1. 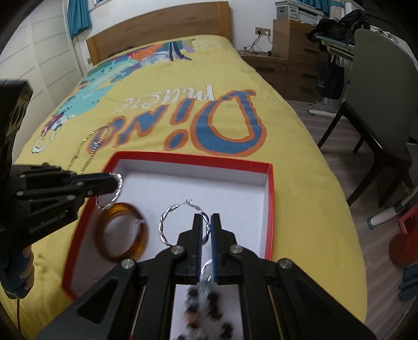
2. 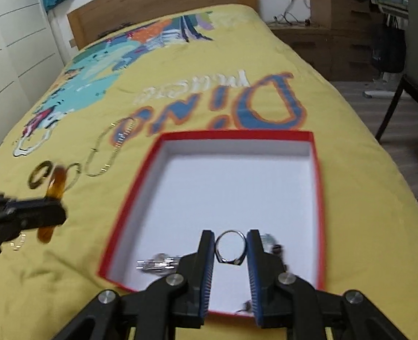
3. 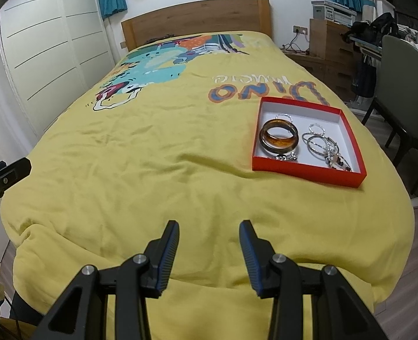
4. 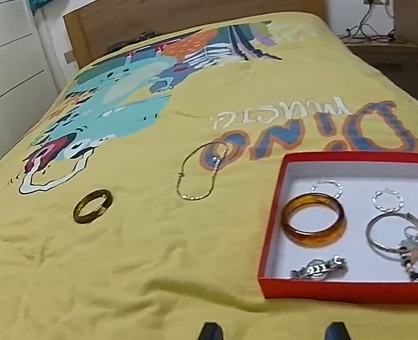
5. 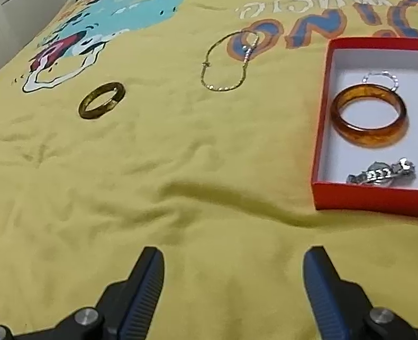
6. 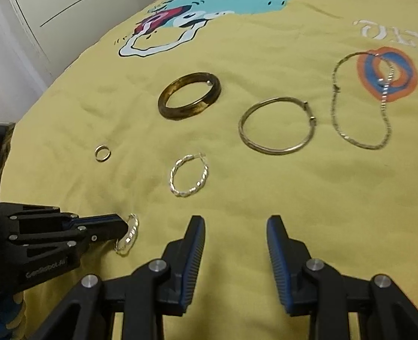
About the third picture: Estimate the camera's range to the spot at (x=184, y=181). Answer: ~11.4in
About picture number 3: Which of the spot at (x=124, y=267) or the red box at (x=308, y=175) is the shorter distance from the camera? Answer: the spot at (x=124, y=267)
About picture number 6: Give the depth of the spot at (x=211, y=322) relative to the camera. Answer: ~4.8in
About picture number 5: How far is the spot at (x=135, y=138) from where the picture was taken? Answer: ~14.2in
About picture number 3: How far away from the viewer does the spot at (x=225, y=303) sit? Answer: ~6.4in
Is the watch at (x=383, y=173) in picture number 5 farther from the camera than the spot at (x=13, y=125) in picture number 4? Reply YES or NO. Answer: NO
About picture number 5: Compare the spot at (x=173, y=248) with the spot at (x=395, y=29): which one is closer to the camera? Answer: the spot at (x=173, y=248)
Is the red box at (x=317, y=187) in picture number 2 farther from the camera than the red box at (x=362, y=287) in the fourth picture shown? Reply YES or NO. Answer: NO
